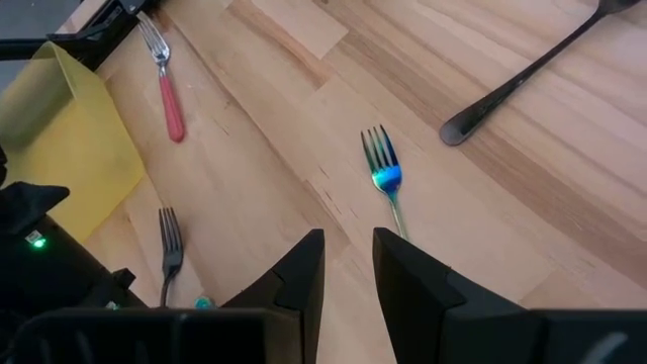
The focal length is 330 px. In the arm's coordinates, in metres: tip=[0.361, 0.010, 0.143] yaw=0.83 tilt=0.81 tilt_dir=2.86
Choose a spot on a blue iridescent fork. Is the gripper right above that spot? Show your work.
Blue iridescent fork: pixel (382, 161)
Going straight down, the gripper lands at: (422, 274)
Error right in the image ≈ -0.022 m
Error up in the image ≈ 0.091 m
Image right, in the arm's axes = (cos(yaw), sin(yaw)) = (cos(0.83), sin(0.83)) = (0.675, 0.738)
Image up, in the arm's axes = (-sin(yaw), cos(yaw)) = (-0.738, 0.675)
Move = error right * image right + error up * image up = -0.022 * (0.675, 0.738) + 0.091 * (-0.738, 0.675) = (-0.082, 0.045) m
New position = tip + move = (0.361, 0.010) + (-0.082, 0.045) = (0.279, 0.055) m
Distance to move = sqrt((-0.082)^2 + 0.045^2) = 0.094 m
Lined up (within 0.02 m)? 0.094 >= 0.02, so no
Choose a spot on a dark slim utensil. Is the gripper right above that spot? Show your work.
Dark slim utensil: pixel (463, 124)
Going straight down, the gripper lands at: (422, 274)
Error right in the image ≈ 0.043 m
Error up in the image ≈ 0.112 m
Image right, in the arm's axes = (cos(yaw), sin(yaw)) = (cos(0.83), sin(0.83)) = (0.675, 0.738)
Image up, in the arm's axes = (-sin(yaw), cos(yaw)) = (-0.738, 0.675)
Move = error right * image right + error up * image up = 0.043 * (0.675, 0.738) + 0.112 * (-0.738, 0.675) = (-0.054, 0.107) m
New position = tip + move = (0.361, 0.010) + (-0.054, 0.107) = (0.307, 0.117) m
Distance to move = sqrt((-0.054)^2 + 0.107^2) = 0.120 m
Lined up (within 0.02 m)? 0.120 >= 0.02, so no
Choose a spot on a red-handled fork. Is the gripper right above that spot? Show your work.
Red-handled fork: pixel (160, 51)
Going straight down, the gripper lands at: (422, 274)
Error right in the image ≈ -0.310 m
Error up in the image ≈ 0.296 m
Image right, in the arm's axes = (cos(yaw), sin(yaw)) = (cos(0.83), sin(0.83)) = (0.675, 0.738)
Image up, in the arm's axes = (-sin(yaw), cos(yaw)) = (-0.738, 0.675)
Move = error right * image right + error up * image up = -0.310 * (0.675, 0.738) + 0.296 * (-0.738, 0.675) = (-0.428, -0.029) m
New position = tip + move = (0.361, 0.010) + (-0.428, -0.029) = (-0.067, -0.019) m
Distance to move = sqrt((-0.428)^2 + (-0.029)^2) = 0.429 m
Lined up (within 0.02 m)? 0.429 >= 0.02, so no
